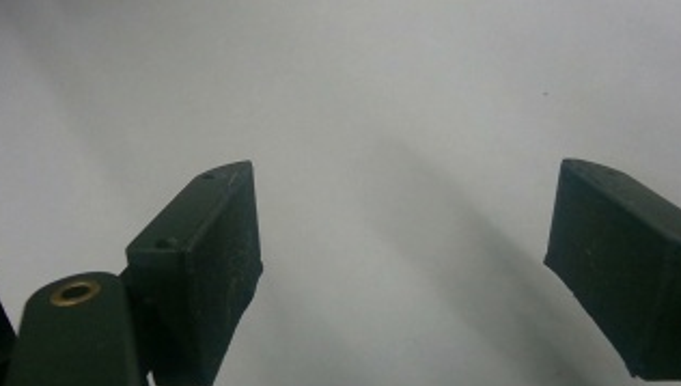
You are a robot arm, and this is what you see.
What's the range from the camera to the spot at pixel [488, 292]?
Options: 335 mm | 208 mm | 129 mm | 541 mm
129 mm
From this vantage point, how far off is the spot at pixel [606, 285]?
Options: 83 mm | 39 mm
83 mm
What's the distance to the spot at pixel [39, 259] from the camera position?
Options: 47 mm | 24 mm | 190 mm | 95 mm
190 mm
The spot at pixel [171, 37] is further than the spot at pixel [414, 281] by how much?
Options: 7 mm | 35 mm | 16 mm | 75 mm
75 mm
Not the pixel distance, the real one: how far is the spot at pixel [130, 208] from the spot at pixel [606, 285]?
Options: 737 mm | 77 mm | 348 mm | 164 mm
164 mm
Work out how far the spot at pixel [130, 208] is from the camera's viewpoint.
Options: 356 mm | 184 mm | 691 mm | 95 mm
184 mm
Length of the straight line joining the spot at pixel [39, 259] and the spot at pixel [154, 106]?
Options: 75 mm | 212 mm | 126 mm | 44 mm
75 mm
